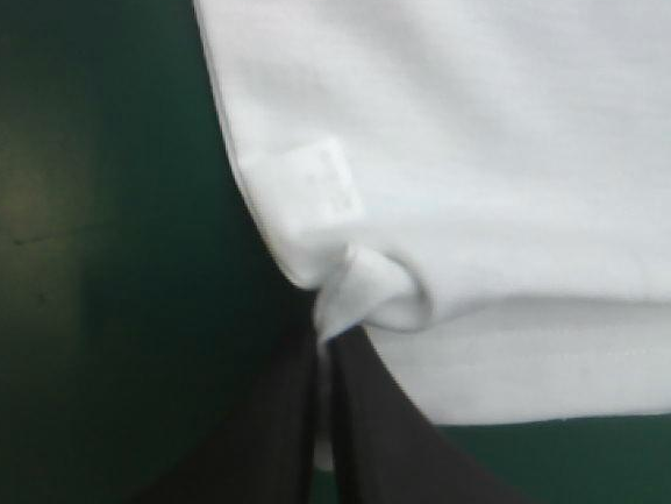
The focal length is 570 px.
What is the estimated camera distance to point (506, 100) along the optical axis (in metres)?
0.129

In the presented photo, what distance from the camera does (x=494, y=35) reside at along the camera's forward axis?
4.96 inches

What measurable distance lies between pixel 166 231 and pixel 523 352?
0.088 meters

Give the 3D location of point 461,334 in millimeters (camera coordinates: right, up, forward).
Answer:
(29, -19, 137)

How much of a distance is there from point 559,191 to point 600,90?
0.081ft

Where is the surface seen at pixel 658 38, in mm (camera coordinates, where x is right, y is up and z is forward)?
(74, 49, 132)

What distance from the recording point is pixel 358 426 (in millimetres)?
81

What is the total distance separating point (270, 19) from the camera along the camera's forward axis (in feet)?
0.388

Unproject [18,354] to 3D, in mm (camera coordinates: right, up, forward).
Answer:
(-72, -23, 132)

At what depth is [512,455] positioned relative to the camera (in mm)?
149

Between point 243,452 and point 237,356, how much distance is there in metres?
0.065

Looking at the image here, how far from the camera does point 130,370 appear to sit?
0.136 meters

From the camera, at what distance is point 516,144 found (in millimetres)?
132

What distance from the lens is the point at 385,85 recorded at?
125 millimetres

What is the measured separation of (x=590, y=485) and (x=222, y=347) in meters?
0.101

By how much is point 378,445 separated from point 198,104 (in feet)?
0.266

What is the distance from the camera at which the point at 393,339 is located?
134mm
